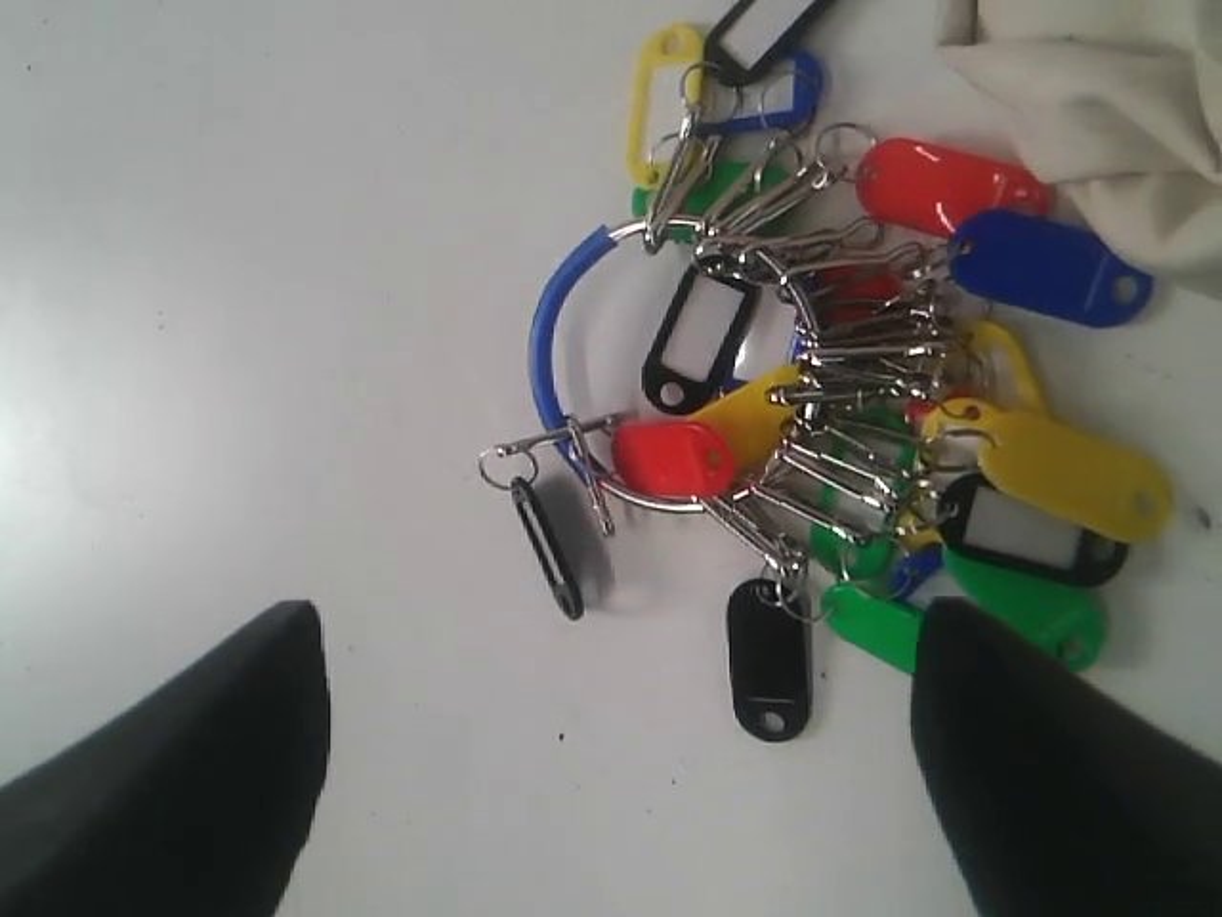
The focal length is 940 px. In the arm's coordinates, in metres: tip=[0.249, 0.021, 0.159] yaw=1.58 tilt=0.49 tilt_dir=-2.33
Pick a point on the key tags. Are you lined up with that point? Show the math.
Key tags: at (841, 423)
Spot straight below the gripper: (803, 522)
Error right in the image: about 0.010 m
Error up in the image: about 0.027 m
Image right, in the arm's axes = (cos(yaw), sin(yaw)) = (cos(1.58), sin(1.58)) = (-0.009, 1.000)
Image up, in the arm's axes = (-sin(yaw), cos(yaw)) = (-1.000, -0.009)
Move = error right * image right + error up * image up = 0.010 * (-0.009, 1.000) + 0.027 * (-1.000, -0.009) = (-0.027, 0.010) m
Target = tip + move = (0.249, 0.021) + (-0.027, 0.010) = (0.222, 0.031) m
Distance to move = sqrt((-0.027)^2 + 0.010^2) = 0.029 m
Lined up (within 0.02 m)? 0.029 >= 0.02, so no
